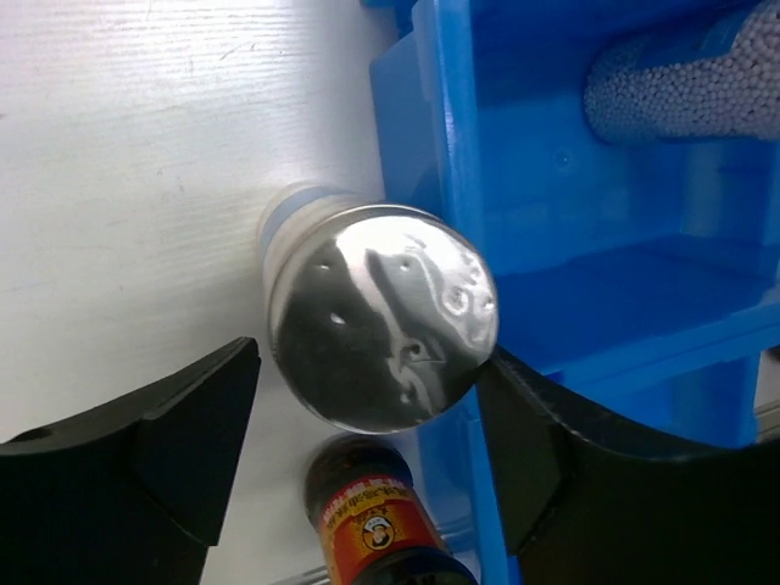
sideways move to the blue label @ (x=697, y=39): 14.6 centimetres to the right.
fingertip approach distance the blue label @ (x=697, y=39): 14.3 centimetres.
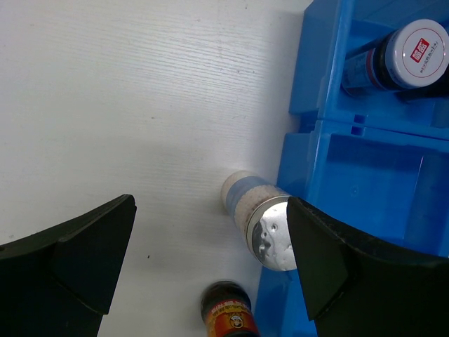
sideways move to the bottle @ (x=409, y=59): 18.3 centimetres to the right.
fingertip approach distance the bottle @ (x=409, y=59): 16.3 centimetres.
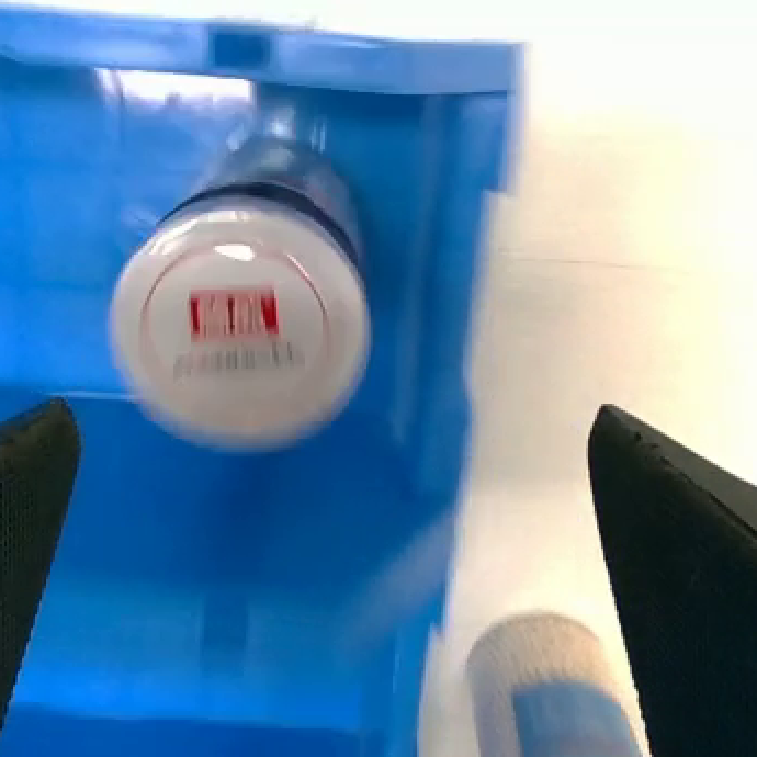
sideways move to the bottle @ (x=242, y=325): 2.7 centimetres to the left.
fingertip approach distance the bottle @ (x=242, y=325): 6.1 centimetres.
